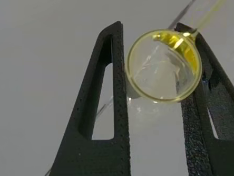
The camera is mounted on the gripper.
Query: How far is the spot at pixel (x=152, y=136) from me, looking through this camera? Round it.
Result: The camera is 19 inches from the spot at pixel (x=152, y=136).
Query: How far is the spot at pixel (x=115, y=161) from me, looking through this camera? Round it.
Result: The camera is 3 inches from the spot at pixel (x=115, y=161).
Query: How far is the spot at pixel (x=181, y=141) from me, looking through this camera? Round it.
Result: The camera is 18 inches from the spot at pixel (x=181, y=141).
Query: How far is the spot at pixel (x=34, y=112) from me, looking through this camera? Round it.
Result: The camera is 19 inches from the spot at pixel (x=34, y=112).
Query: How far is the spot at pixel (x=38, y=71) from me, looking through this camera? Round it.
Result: The camera is 18 inches from the spot at pixel (x=38, y=71).
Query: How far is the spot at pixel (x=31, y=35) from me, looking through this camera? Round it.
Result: The camera is 18 inches from the spot at pixel (x=31, y=35).
